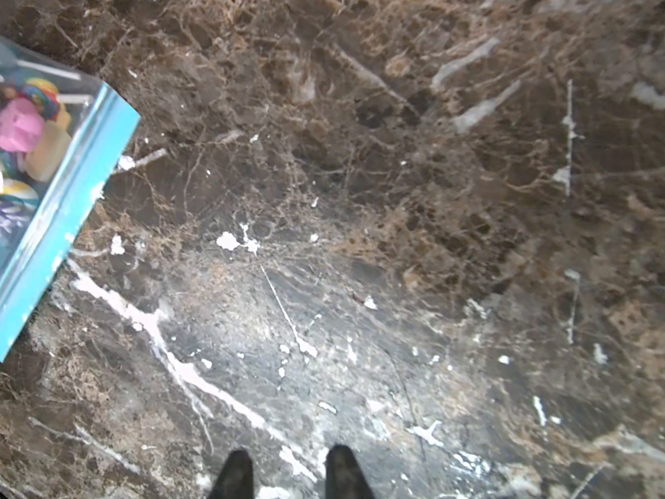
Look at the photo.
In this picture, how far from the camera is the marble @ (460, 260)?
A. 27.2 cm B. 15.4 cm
B
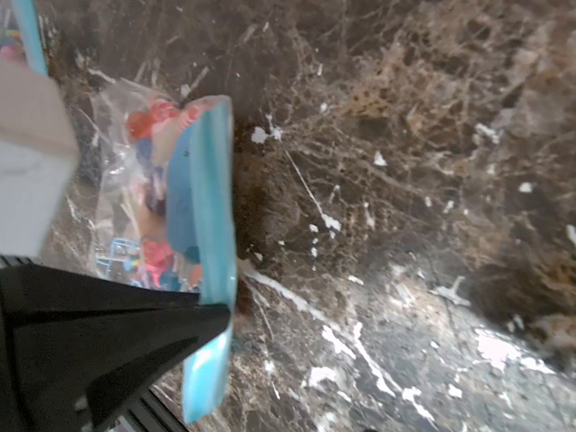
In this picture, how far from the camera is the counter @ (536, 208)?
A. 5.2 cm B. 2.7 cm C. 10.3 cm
C
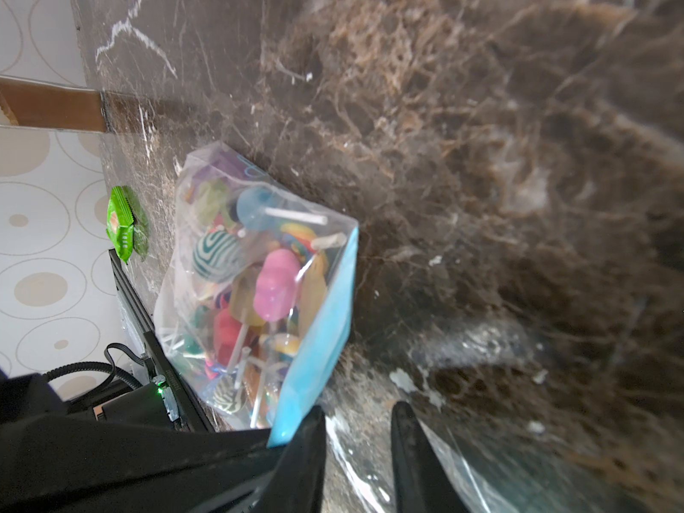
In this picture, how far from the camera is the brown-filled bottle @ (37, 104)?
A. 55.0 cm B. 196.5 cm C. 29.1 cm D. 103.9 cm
C
